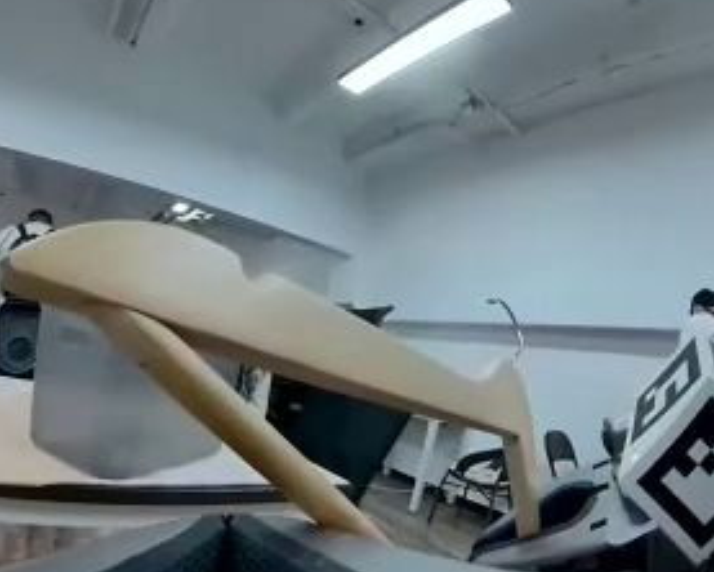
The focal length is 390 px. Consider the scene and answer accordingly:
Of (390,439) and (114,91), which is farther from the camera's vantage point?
(114,91)

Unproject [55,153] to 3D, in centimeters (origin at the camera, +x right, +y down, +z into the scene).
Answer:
(-243.7, -123.1, 258.6)

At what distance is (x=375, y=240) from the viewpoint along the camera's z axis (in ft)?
15.53

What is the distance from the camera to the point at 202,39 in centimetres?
325.3

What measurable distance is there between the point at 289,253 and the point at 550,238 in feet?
11.25

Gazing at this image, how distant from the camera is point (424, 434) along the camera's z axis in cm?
381.6

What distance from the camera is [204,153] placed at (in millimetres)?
3567

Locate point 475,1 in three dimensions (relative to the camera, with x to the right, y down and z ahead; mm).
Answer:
(754, -1582, 2074)

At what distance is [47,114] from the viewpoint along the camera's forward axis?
2541mm

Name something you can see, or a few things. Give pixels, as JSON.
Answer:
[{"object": "hanger", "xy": [274, 331]}]

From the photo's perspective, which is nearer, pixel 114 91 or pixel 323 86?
pixel 114 91

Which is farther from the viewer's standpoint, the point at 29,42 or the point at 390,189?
the point at 390,189

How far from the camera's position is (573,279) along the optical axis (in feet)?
10.46

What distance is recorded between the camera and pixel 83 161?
2.76 meters

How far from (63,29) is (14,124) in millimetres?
1084

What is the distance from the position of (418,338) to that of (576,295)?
152.4 cm

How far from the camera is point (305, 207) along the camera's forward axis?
4347mm

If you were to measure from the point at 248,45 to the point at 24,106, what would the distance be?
213.1 cm
